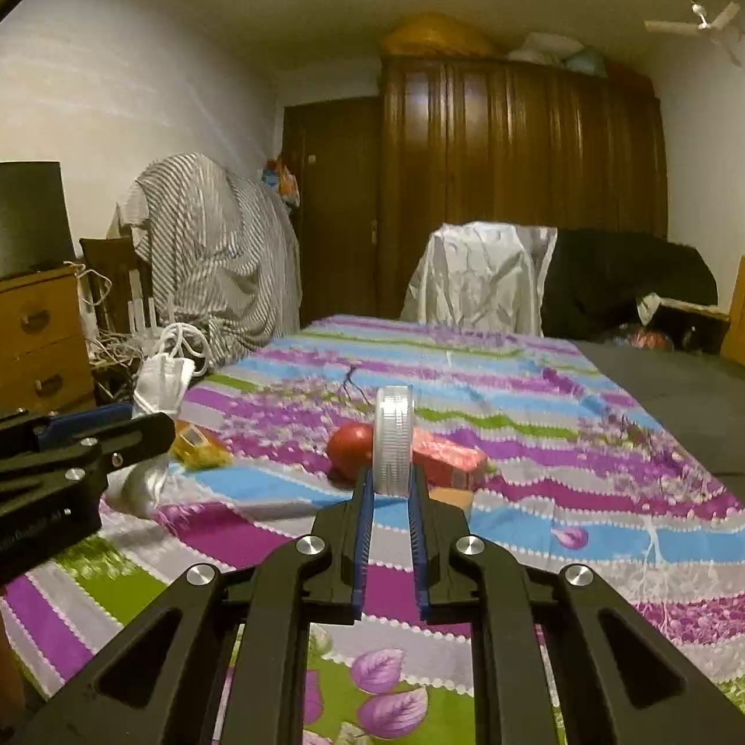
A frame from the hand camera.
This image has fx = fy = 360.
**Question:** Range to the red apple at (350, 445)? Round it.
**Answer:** Close to 0.39 m.

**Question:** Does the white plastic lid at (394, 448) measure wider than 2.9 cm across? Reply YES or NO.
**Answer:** NO

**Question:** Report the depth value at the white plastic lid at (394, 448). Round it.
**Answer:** 0.11 m or so.

